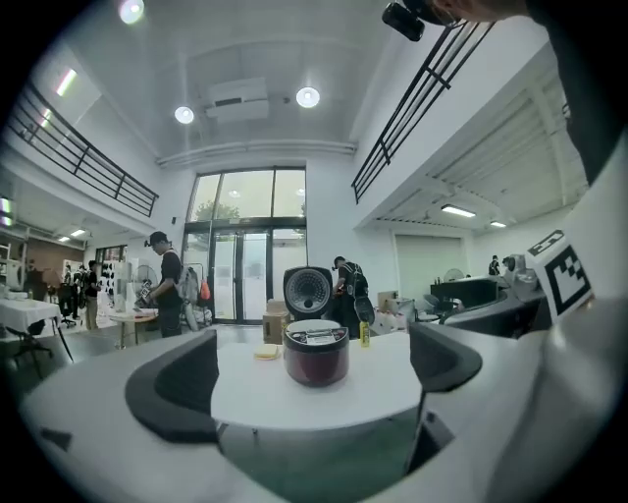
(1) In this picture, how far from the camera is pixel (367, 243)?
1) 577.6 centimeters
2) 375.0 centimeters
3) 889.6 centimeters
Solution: 2
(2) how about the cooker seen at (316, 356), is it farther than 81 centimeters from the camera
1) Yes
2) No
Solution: 2
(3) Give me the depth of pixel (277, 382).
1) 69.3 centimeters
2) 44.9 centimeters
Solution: 2
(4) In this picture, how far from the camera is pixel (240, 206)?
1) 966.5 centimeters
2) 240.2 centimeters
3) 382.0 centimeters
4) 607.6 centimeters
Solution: 3
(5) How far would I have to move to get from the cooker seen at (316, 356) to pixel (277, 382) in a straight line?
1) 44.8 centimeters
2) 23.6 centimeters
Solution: 2
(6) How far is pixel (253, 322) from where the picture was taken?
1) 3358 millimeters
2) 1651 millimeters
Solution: 1
